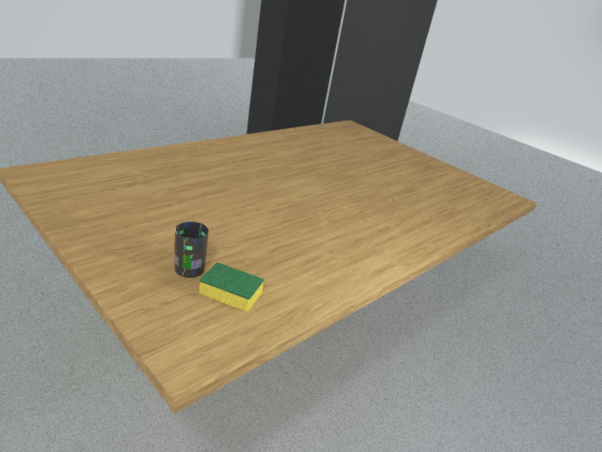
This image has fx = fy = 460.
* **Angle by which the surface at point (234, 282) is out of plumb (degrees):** 90
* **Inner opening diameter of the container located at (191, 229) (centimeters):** 6.2
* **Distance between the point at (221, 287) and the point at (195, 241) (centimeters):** 10.2
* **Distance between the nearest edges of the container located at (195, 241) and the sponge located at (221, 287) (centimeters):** 2.4
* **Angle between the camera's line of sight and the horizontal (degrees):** 29
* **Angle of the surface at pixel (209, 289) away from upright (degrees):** 1
